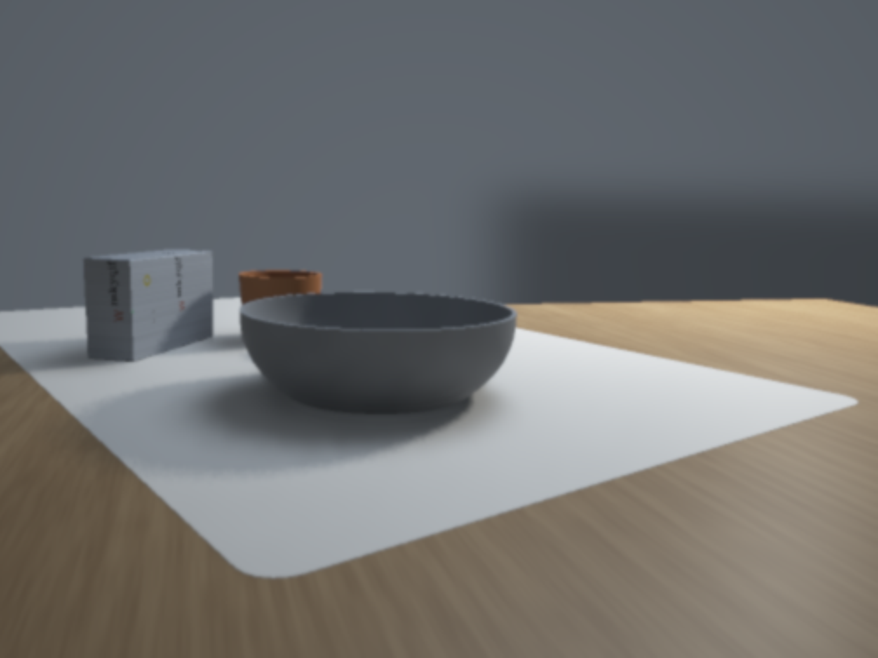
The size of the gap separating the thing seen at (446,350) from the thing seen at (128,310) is 4 inches.
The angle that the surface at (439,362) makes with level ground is 75°.
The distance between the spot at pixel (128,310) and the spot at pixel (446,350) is 9 inches.
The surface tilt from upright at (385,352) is 7°.
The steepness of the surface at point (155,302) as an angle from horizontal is 90°.
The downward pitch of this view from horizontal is 9°.
